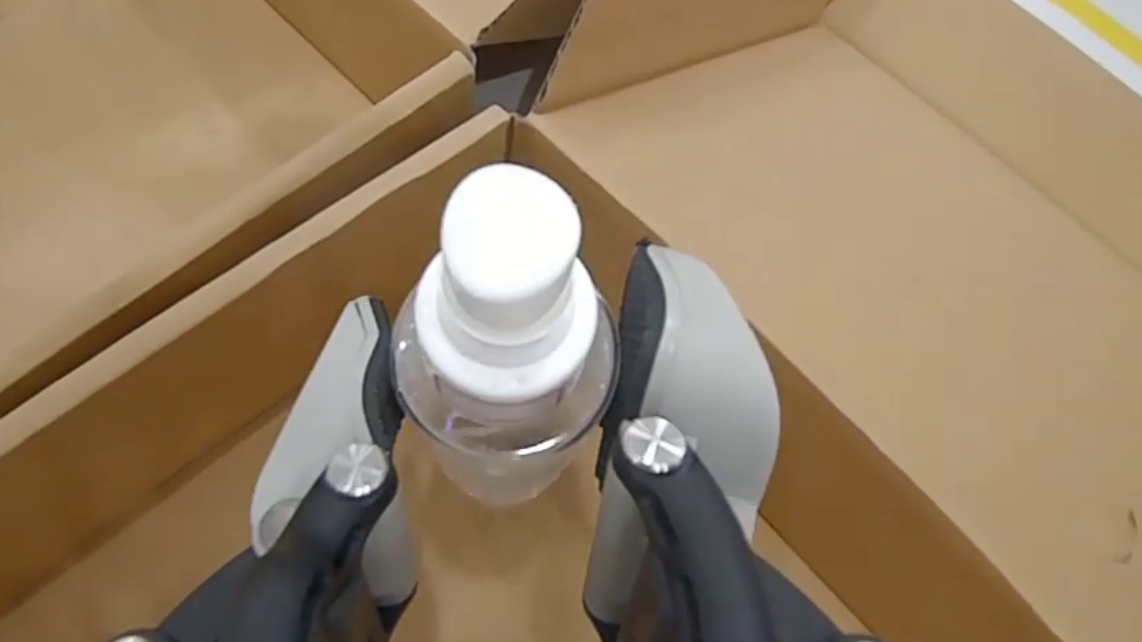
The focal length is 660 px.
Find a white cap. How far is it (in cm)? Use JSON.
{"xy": [504, 300], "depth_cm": 7.9}
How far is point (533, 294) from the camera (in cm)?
8.0
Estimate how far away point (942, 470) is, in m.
0.156
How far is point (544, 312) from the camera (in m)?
0.085
